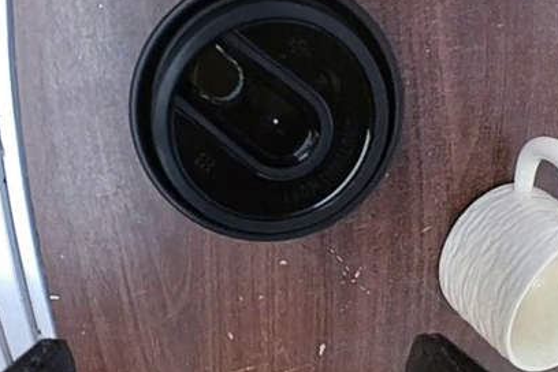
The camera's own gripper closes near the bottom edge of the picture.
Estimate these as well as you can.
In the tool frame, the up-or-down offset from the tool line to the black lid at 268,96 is 40 millimetres up.
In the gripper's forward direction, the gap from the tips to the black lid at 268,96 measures 63 millimetres.
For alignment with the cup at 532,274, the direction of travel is right.
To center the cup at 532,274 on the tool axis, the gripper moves 151 millimetres right and 63 millimetres down.
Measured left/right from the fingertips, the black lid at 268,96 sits 8 millimetres right.
